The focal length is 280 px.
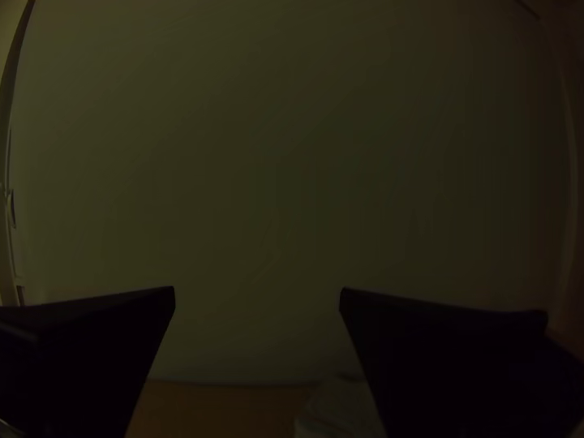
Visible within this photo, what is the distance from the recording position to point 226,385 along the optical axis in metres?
0.503

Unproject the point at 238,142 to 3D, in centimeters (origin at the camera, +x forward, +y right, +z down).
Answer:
(47.7, -9.3, -13.6)

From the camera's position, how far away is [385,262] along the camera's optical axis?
1.765 feet

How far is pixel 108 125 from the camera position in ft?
1.434

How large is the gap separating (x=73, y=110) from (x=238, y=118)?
14.28 inches

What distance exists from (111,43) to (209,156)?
1.169ft

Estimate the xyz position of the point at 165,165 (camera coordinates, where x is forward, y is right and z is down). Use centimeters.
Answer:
(46.3, -22.5, -9.9)

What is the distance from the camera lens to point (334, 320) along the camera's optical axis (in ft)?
1.750

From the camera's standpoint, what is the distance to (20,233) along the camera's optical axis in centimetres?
42.6

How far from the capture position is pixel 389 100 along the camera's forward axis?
0.505 m

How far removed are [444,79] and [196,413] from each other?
0.861 meters

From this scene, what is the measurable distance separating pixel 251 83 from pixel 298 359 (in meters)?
0.549

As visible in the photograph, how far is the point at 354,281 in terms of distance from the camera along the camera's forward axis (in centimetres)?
53.2

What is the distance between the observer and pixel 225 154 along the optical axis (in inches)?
18.73

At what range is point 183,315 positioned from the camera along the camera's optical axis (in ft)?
1.610

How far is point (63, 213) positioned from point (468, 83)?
0.968m

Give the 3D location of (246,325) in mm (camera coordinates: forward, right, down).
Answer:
(509, -85, 206)

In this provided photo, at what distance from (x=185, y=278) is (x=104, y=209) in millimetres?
211
